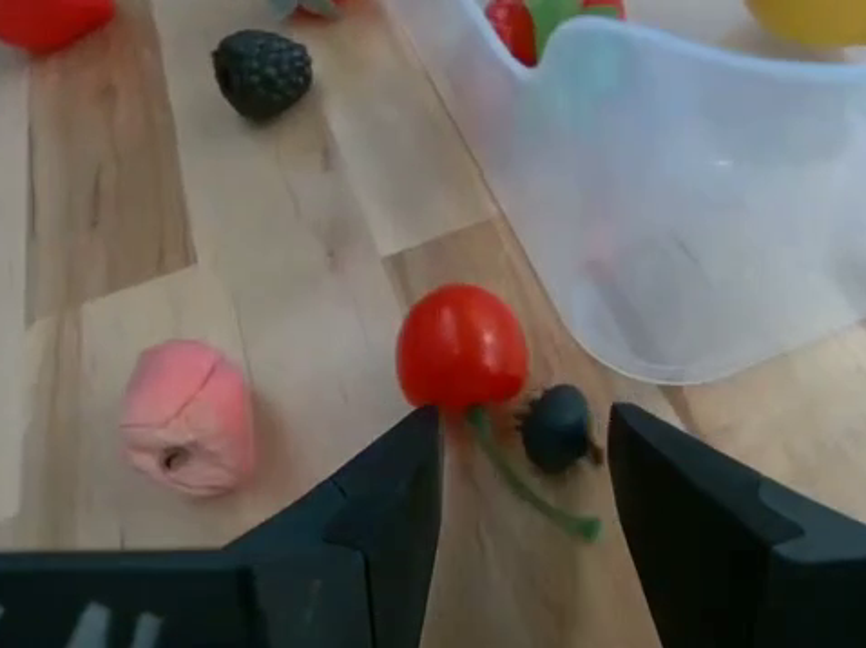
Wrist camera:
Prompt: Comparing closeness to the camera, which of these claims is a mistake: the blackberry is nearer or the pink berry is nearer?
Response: the blackberry is nearer

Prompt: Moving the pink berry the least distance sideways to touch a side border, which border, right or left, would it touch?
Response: left

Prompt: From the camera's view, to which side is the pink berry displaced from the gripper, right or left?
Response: left

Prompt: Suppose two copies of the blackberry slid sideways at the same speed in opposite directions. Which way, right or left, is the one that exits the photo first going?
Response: left

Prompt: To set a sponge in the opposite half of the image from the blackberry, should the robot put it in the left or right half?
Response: right

